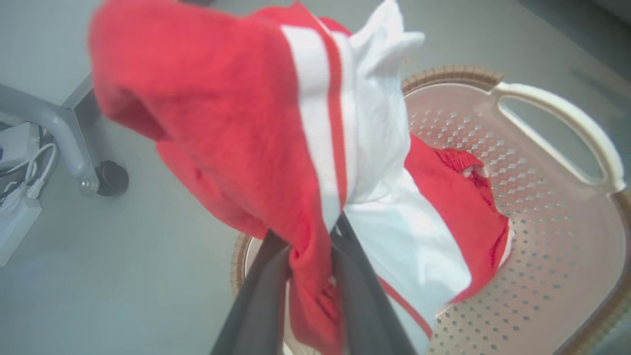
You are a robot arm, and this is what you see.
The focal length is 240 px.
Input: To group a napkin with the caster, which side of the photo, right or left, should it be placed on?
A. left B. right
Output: A
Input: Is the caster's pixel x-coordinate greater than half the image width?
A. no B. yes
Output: A
